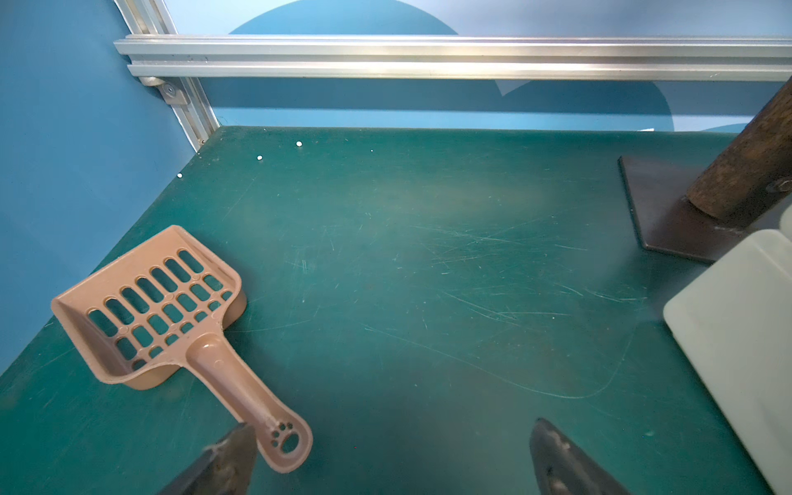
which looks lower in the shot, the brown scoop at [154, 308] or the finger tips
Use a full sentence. The finger tips are lower in the shot.
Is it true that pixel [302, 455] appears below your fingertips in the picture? Yes.
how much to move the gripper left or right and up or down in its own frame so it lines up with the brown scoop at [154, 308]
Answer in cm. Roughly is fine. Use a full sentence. To center the brown scoop at [154, 308] on the tool axis, the gripper moves 17 cm to the left and 3 cm down.
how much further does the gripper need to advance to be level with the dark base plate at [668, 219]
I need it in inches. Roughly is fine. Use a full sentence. Along the gripper's pointing direction, the dark base plate at [668, 219] lies ahead of the fingertips by 7 in.
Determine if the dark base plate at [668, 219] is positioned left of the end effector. No
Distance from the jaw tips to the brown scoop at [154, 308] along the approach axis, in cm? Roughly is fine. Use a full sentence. Counting only the direction the gripper points, the brown scoop at [154, 308] is ahead of the jaw tips by 10 cm.
